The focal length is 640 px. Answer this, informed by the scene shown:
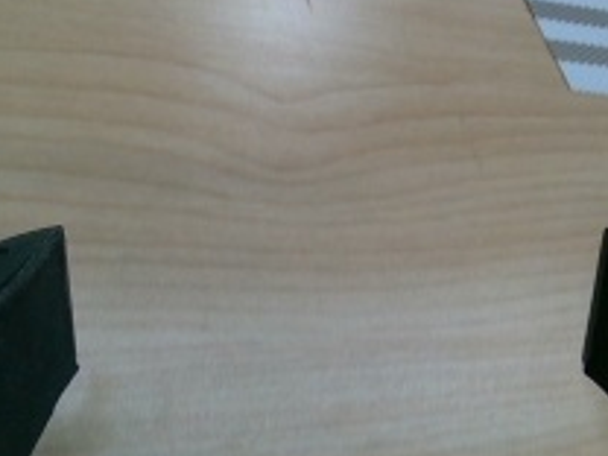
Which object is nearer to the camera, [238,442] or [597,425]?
[238,442]

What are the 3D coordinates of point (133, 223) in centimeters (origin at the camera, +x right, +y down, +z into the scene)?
(-4.0, -0.1, 14.6)

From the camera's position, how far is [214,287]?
0.143 meters

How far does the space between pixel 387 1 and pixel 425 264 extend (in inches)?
4.15

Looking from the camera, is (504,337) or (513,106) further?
(513,106)

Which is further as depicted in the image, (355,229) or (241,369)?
(355,229)

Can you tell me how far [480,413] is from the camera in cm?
14.4

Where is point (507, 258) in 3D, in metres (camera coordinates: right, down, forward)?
(0.054, 0.008, 0.172)

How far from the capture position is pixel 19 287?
7.7 centimetres

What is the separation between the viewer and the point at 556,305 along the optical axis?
16.8 centimetres

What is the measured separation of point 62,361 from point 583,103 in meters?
0.192

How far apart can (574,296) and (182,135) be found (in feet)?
0.365

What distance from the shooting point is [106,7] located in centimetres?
18.2

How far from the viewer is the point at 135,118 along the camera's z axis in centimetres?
16.3

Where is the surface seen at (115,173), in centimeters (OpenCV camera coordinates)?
(-4.6, -1.3, 15.2)

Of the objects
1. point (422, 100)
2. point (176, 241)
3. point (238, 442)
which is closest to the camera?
point (238, 442)

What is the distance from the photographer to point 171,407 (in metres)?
0.126

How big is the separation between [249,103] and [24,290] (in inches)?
4.27

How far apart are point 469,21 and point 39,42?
14.4cm

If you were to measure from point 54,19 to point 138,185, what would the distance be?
0.200 ft

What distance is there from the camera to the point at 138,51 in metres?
0.176

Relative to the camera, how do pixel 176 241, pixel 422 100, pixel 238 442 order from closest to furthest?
pixel 238 442, pixel 176 241, pixel 422 100

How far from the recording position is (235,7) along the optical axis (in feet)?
0.648
